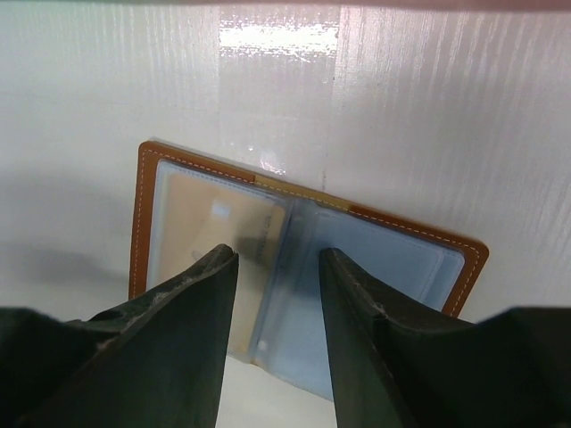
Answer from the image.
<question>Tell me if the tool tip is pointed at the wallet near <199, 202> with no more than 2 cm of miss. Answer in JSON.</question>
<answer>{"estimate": false}</answer>
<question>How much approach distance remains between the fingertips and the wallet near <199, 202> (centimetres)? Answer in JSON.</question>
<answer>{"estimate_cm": 2.6}</answer>
